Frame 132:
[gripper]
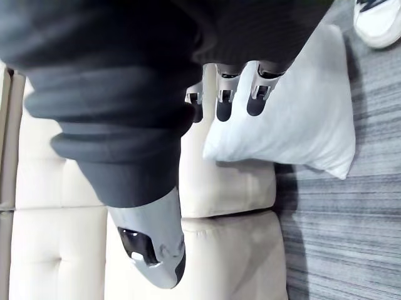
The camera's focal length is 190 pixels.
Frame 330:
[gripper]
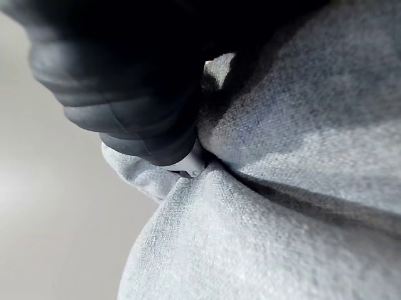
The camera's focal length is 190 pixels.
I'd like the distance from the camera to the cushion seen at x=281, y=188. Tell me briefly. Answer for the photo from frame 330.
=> About 7.3 centimetres.
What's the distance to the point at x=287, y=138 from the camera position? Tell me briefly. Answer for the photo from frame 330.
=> 6.5 centimetres from the camera.
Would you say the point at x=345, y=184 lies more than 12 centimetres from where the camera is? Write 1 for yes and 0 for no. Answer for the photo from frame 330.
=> 0
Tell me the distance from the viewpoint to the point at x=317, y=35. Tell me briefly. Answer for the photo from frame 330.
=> About 5.4 centimetres from the camera.
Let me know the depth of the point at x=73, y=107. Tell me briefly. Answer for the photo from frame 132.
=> About 4.7 centimetres.
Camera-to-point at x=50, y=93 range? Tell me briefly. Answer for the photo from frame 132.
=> Looks like 4.6 centimetres.
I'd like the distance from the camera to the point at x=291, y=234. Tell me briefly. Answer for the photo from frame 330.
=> About 6.1 centimetres from the camera.
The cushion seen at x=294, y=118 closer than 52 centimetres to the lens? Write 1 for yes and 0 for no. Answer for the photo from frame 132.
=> 1
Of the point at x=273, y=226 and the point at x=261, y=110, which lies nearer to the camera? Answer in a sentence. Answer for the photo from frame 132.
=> The closer one is the point at x=261, y=110.
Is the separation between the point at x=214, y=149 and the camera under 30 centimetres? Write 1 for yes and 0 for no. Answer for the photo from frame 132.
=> 0
